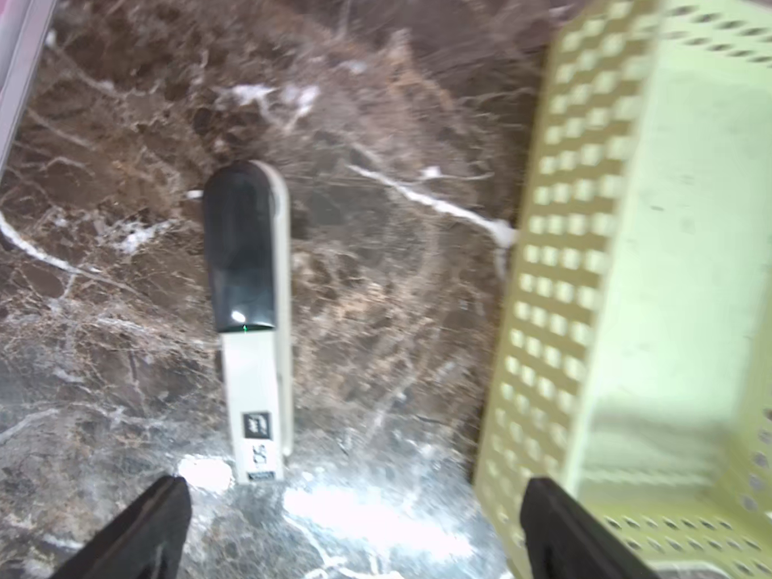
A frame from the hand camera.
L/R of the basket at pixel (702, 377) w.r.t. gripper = right
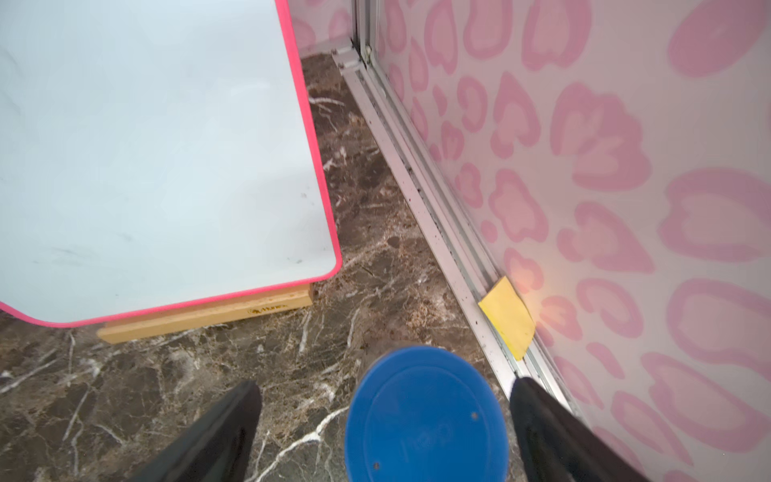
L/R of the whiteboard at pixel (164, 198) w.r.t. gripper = left
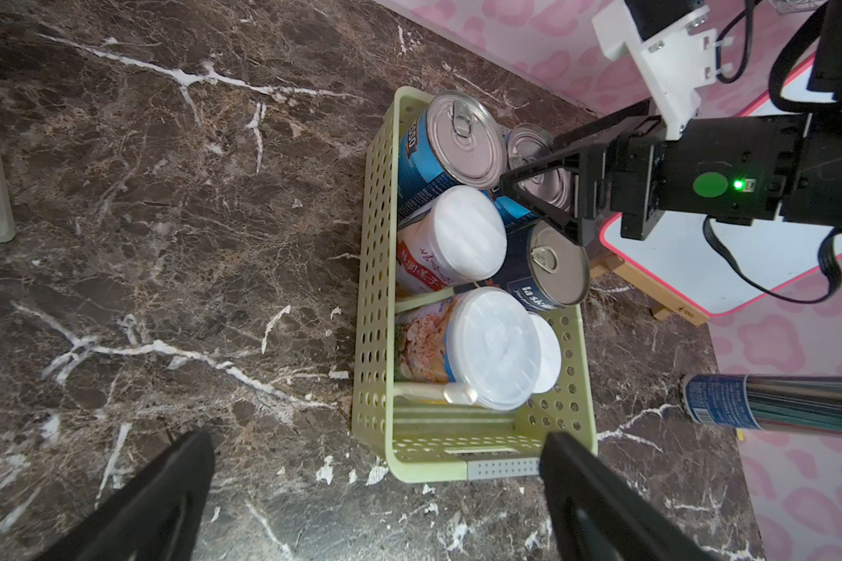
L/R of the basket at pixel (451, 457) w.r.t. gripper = right
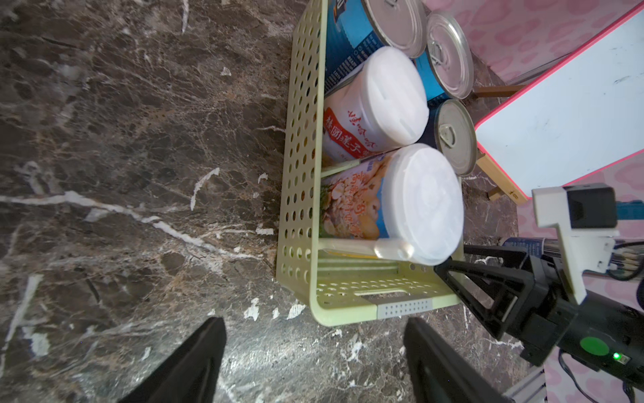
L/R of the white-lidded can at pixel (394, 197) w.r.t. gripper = right
